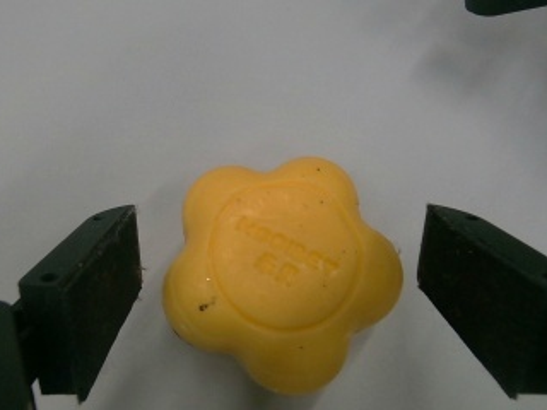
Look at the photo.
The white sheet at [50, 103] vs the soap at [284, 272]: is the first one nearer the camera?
no

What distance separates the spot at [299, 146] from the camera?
~147 mm

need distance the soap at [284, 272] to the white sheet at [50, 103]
~119 mm

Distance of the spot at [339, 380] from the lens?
~118 mm

